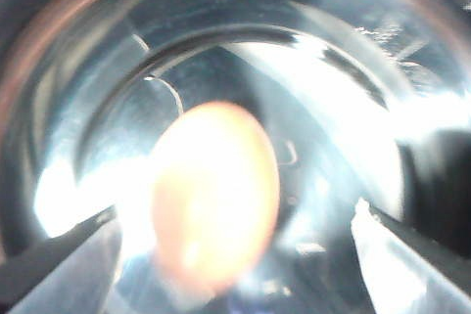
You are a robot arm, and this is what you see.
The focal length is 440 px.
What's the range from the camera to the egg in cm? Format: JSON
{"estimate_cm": 12.1}
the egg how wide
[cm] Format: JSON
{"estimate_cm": 3.6}
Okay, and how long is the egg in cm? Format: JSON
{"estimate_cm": 5.4}
